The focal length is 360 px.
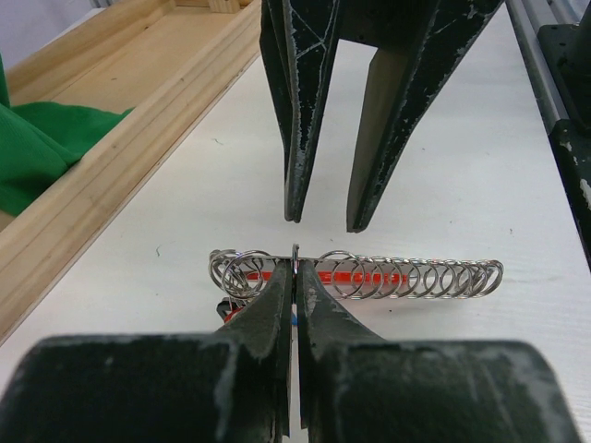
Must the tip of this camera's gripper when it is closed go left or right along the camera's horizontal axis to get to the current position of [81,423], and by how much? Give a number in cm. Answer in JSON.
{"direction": "left", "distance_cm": 1.6}

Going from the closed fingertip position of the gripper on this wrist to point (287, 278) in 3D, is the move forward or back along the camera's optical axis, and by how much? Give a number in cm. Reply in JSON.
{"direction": "back", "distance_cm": 3.0}

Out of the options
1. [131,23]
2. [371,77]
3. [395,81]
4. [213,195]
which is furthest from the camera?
[131,23]

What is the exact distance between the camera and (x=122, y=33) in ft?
1.700

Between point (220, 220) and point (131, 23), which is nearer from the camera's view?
point (220, 220)

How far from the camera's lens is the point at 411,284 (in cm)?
17.0

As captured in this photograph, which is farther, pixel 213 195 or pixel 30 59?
pixel 30 59

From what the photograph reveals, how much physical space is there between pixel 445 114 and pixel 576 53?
136mm

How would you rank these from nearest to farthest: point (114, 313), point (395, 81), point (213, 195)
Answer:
point (395, 81), point (114, 313), point (213, 195)

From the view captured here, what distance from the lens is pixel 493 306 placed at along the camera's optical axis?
0.735ft

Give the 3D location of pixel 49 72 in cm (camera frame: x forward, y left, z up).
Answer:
(44.0, 31.1, 18.3)

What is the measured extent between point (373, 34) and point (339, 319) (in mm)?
111

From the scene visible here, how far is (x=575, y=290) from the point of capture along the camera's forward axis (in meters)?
0.225

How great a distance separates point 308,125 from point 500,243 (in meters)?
0.206

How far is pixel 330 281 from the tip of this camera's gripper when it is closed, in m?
0.016

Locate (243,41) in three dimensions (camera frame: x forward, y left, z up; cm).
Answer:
(42.9, 6.9, 21.5)

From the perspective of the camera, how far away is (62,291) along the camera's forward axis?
0.877 feet

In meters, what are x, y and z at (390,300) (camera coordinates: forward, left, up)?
(0.234, -0.058, -0.052)

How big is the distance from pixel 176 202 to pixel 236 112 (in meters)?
0.135

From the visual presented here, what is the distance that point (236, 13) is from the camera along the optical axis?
55.6 cm

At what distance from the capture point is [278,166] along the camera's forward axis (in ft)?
1.075

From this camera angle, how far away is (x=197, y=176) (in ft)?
1.088

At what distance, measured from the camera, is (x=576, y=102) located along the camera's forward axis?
0.322 m

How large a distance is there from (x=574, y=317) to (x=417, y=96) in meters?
0.197

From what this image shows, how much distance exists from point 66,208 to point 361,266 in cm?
23.2

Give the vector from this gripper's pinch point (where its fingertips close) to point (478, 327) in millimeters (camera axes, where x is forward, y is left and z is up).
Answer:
(68, -110, -45)

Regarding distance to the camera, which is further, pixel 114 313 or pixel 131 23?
pixel 131 23
